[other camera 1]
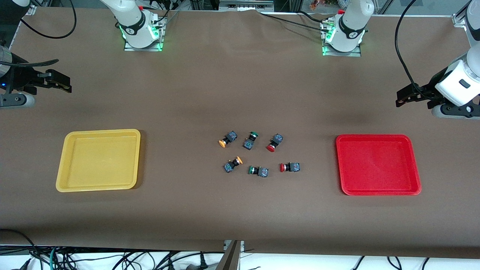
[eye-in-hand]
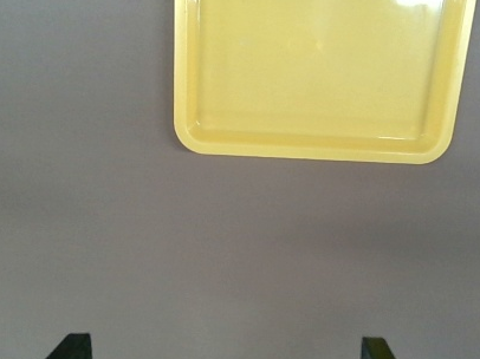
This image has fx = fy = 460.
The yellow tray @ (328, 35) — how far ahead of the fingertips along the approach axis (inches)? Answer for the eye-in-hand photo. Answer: 15.6
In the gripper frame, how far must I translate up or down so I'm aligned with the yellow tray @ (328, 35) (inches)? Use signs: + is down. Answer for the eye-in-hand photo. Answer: -7.3
